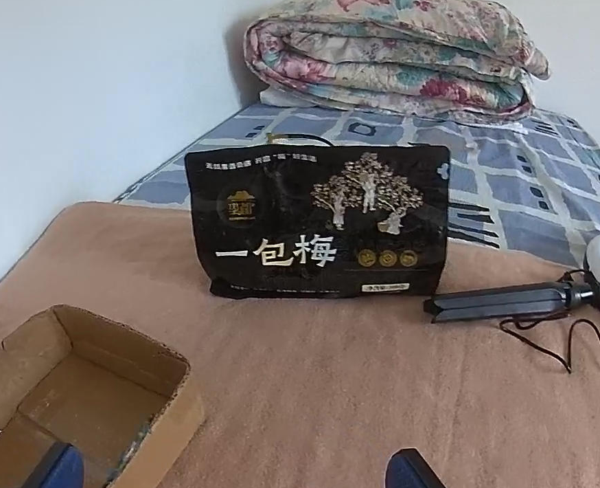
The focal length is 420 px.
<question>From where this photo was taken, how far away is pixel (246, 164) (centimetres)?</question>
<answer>Estimated at 36.5 cm.</answer>
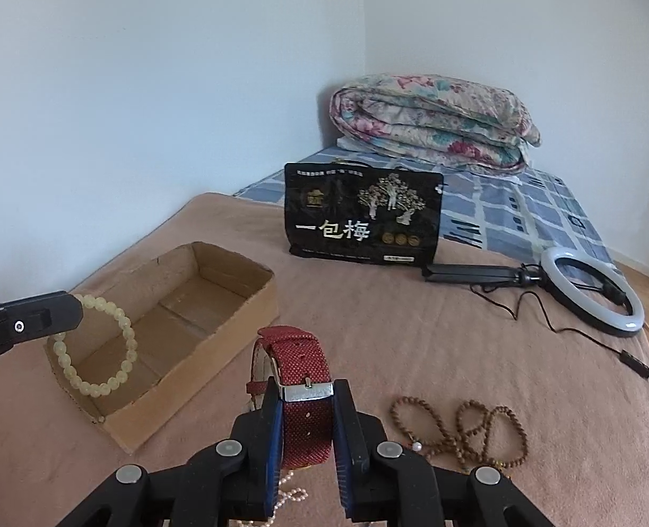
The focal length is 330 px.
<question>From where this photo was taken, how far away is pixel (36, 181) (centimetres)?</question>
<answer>Estimated at 35.4 cm.</answer>
